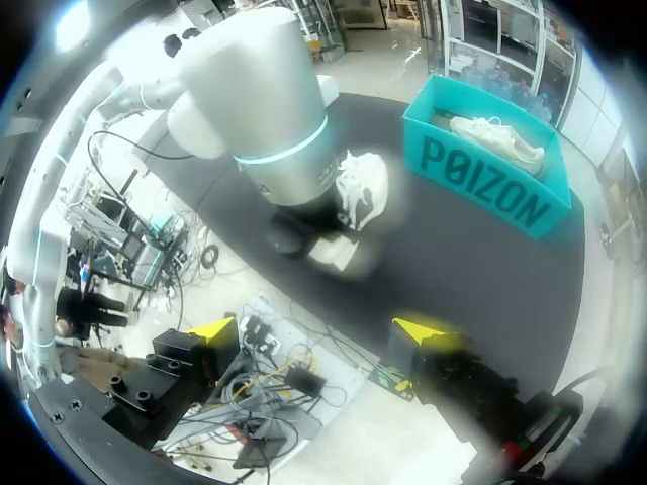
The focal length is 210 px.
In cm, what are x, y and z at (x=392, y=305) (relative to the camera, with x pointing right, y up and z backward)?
(14.5, -11.5, -37.8)

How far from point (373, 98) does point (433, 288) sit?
26.13 inches

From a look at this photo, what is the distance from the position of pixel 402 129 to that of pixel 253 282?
122.2cm

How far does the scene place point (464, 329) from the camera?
31.4 cm

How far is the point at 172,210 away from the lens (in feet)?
6.247

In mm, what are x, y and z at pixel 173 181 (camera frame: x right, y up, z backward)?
(-684, 306, -823)

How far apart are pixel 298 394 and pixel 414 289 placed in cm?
91.4

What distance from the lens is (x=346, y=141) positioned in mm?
565

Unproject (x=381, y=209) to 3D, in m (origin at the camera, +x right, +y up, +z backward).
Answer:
(0.141, 0.077, -0.446)

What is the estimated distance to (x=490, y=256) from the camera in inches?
13.45

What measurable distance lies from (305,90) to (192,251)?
189.0cm

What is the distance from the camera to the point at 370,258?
1.396 ft

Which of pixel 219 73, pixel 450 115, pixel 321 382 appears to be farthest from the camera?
pixel 321 382

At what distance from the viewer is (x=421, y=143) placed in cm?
37.2

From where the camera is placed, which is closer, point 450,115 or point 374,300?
point 374,300

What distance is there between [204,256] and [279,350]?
3.379 ft

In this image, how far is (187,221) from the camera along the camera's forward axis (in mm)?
1829

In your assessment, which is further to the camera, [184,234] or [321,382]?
[184,234]

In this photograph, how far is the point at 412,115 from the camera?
37.1 cm

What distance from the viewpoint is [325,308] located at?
1.365 feet

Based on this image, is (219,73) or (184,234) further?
(184,234)

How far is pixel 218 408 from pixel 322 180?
43.50 inches

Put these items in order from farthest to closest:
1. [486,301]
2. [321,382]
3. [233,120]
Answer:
[321,382]
[486,301]
[233,120]
